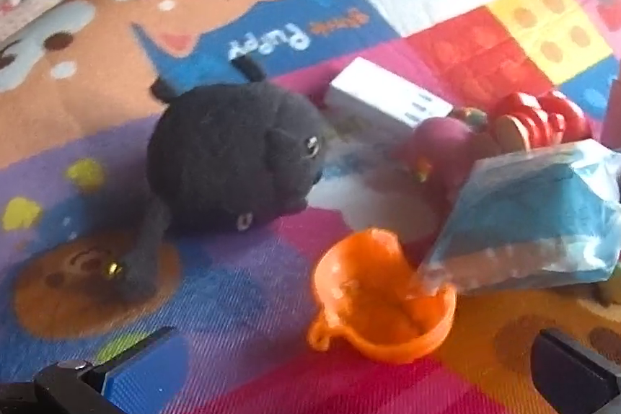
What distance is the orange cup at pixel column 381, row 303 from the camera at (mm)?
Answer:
200mm.
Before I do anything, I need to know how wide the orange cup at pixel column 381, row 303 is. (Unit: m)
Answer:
0.054m.
